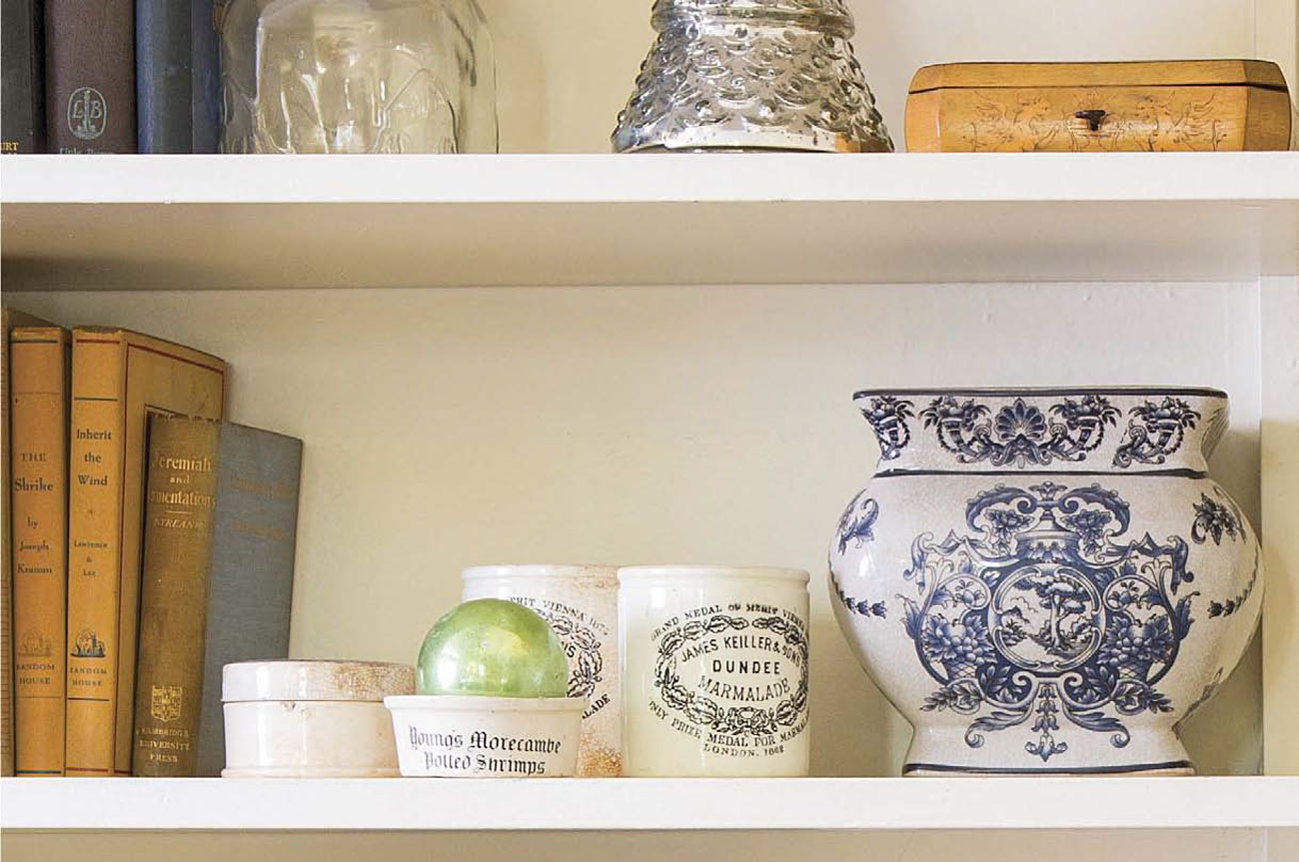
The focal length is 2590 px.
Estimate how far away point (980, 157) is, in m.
1.14
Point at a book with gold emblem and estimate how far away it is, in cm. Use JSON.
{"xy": [40, 540], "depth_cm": 119.4}
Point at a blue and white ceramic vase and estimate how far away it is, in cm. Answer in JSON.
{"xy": [1044, 575], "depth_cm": 115.9}
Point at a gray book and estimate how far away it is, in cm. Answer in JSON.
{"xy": [248, 565], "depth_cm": 127.2}
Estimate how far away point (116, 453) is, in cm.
120.2
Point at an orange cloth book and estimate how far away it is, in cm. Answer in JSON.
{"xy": [117, 522], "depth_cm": 120.3}
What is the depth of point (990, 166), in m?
1.14
